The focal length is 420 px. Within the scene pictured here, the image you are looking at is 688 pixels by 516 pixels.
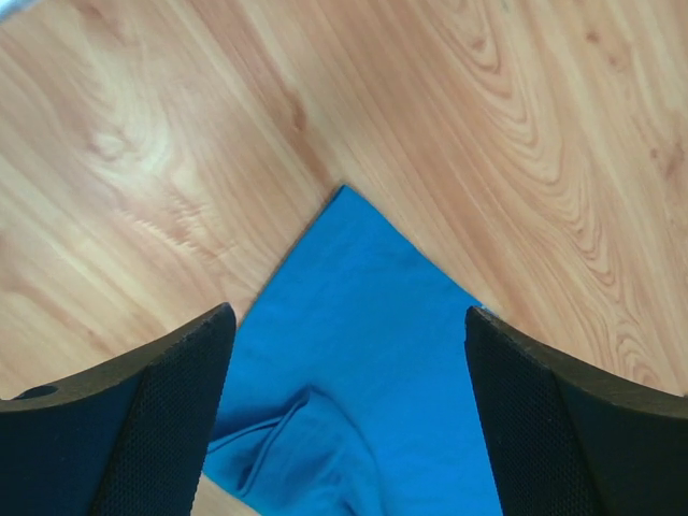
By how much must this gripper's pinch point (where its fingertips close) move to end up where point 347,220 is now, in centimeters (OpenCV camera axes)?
(-0.1, -4.5, 10.6)

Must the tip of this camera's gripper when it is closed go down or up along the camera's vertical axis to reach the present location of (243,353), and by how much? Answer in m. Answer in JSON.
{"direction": "down", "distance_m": 0.038}

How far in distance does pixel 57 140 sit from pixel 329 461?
0.258 m

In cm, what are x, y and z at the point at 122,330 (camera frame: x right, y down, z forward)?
(-13.6, 4.1, 24.6)

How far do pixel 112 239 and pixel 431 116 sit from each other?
196 millimetres

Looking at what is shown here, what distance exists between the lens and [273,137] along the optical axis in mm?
234

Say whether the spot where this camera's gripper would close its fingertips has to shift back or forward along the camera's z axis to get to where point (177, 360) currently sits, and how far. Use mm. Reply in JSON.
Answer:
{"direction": "back", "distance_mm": 49}

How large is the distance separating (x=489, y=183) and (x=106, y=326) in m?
0.250

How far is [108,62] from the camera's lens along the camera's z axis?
0.206 m

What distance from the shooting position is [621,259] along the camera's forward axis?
1.024ft

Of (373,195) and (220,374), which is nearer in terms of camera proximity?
(220,374)

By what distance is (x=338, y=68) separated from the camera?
0.231 metres

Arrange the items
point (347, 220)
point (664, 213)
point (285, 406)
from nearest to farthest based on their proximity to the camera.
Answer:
1. point (347, 220)
2. point (285, 406)
3. point (664, 213)

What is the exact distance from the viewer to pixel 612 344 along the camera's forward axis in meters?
0.335

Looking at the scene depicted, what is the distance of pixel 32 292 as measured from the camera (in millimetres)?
229

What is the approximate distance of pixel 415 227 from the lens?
268 millimetres

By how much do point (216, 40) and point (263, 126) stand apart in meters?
0.048

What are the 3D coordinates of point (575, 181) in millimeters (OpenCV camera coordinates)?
(153, -55, 284)

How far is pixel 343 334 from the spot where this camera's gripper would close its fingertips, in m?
0.131

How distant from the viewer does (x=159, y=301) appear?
24.6 cm

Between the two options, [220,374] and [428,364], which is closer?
[220,374]

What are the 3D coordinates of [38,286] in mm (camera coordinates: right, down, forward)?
(-173, 14, 229)

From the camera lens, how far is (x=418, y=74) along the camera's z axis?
0.242 metres

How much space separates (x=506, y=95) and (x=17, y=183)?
0.278m

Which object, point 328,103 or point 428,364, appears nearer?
point 328,103

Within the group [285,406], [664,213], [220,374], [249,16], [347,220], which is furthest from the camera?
[664,213]
